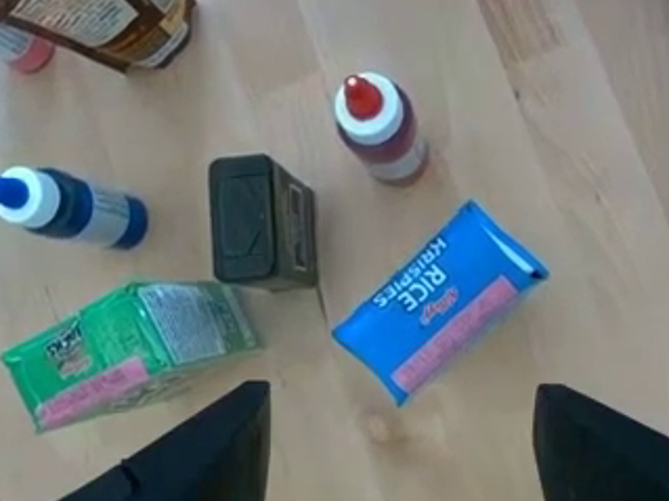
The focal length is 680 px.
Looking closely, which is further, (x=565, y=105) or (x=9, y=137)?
(x=9, y=137)

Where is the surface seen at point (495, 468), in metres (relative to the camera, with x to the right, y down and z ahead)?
(0.085, 0.115, 0.351)

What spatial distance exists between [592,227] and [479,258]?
0.471ft

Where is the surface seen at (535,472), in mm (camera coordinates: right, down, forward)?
(105, 116, 346)

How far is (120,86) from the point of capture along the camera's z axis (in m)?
0.426

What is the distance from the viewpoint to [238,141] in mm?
404

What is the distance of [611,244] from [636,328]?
45 millimetres

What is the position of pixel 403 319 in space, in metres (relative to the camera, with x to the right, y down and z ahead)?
(0.025, 0.025, 0.242)

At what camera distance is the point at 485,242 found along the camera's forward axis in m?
0.239

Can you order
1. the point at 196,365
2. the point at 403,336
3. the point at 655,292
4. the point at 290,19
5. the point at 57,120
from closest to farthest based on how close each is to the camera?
the point at 403,336 → the point at 196,365 → the point at 655,292 → the point at 290,19 → the point at 57,120

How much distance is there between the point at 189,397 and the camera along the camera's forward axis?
0.395 m

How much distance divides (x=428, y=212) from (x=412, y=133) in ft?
0.233

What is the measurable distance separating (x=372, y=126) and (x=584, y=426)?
213 millimetres

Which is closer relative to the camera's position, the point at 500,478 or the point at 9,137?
the point at 500,478

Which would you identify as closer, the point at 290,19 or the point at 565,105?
the point at 565,105

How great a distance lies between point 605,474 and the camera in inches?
3.14

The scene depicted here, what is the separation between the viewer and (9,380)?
0.424 m

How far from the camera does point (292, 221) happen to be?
0.336 meters

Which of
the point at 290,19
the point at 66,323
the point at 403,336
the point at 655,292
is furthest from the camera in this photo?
the point at 290,19

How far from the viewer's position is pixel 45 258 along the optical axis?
16.79 inches

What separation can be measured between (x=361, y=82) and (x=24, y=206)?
169 millimetres

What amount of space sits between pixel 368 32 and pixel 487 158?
10.0cm

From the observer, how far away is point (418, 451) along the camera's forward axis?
0.361 meters
